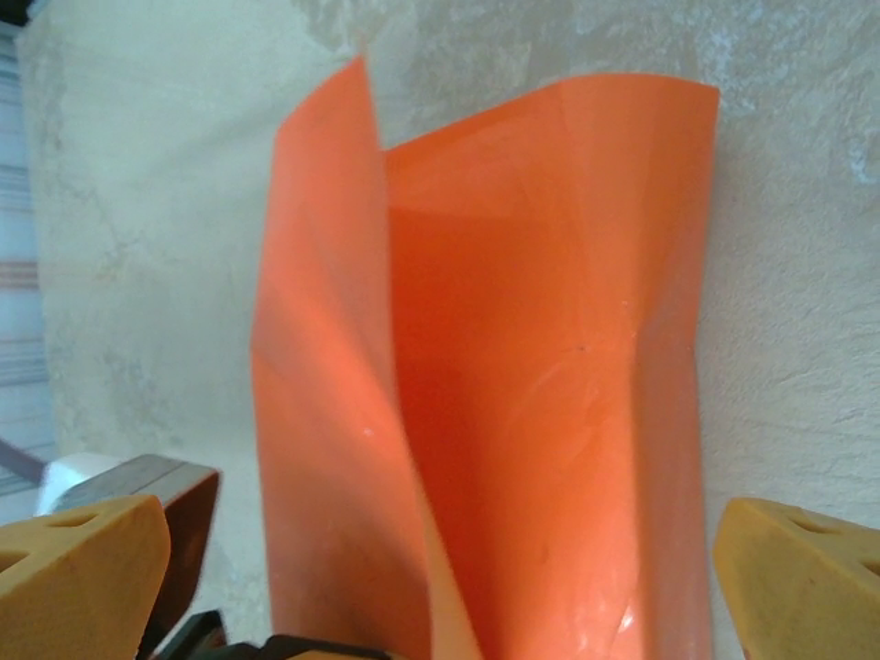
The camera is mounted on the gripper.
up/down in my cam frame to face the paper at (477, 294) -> up
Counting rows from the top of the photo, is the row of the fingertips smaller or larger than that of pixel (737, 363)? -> larger
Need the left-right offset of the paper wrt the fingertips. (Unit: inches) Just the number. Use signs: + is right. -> 0.4
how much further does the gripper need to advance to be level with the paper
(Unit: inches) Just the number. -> 2.8
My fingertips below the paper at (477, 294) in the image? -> yes
